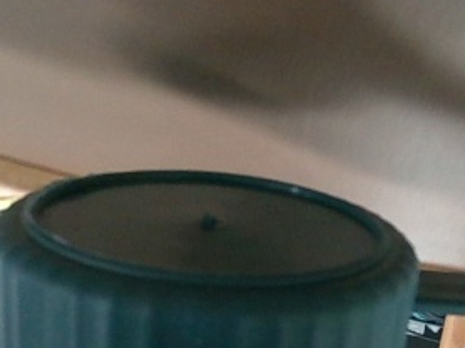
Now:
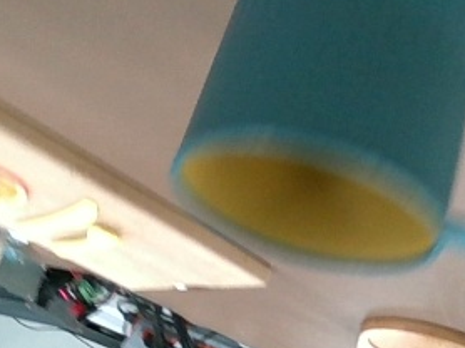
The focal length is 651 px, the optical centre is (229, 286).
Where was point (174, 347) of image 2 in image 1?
hidden
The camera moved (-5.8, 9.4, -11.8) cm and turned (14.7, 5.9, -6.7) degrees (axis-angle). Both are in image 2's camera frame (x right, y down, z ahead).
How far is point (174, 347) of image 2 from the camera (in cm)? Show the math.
Same point in image 1: hidden, so can't triangulate
Estimated depth ≈ 96.7 cm
